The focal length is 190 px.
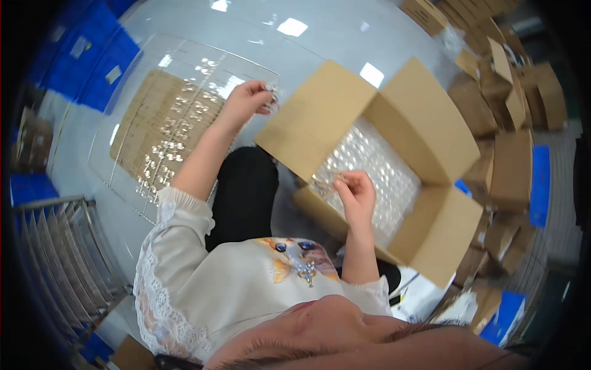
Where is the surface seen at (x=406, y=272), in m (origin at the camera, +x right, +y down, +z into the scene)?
(0.441, 0.371, 0.638)

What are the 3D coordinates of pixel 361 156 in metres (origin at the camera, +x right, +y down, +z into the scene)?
(0.200, -0.085, 0.598)

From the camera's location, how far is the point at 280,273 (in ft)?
0.915

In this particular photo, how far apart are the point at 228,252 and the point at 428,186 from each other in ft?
2.308

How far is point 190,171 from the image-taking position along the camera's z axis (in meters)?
0.300

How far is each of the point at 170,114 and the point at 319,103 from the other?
423 mm

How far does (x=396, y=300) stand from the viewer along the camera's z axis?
25.47 inches

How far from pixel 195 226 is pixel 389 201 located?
1.990 ft

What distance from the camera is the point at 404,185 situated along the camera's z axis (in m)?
0.638

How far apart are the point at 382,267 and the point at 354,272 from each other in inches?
11.65

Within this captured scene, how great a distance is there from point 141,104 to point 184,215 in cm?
44.2

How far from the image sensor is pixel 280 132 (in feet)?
1.408

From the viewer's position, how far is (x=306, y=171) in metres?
0.424

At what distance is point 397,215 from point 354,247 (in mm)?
387

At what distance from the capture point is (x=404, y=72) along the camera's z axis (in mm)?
383

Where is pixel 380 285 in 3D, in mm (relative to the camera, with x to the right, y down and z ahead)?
(189, 240, 368)

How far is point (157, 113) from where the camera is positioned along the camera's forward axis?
0.420m

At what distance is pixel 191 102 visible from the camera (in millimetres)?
443
